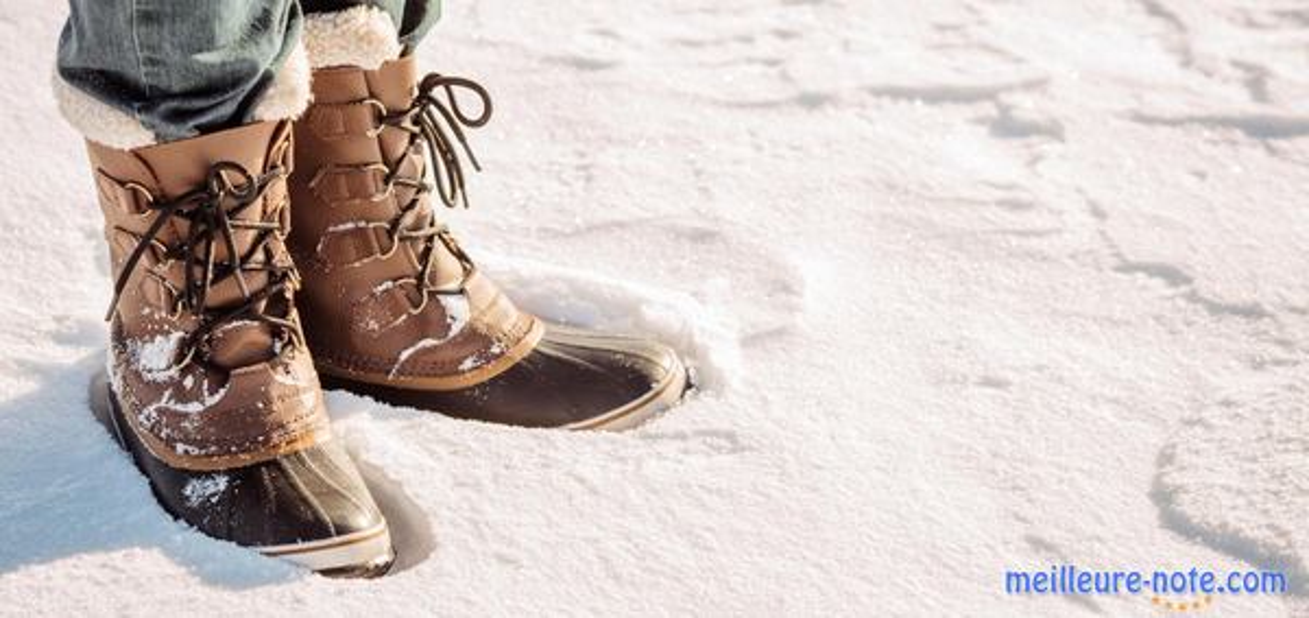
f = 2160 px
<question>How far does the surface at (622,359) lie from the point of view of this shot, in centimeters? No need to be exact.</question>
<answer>164 centimeters</answer>
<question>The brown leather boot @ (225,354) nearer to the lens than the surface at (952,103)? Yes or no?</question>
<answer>yes</answer>
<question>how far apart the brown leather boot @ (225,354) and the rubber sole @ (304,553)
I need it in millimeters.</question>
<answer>150 millimeters</answer>
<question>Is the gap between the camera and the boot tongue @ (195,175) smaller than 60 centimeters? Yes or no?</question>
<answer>no</answer>
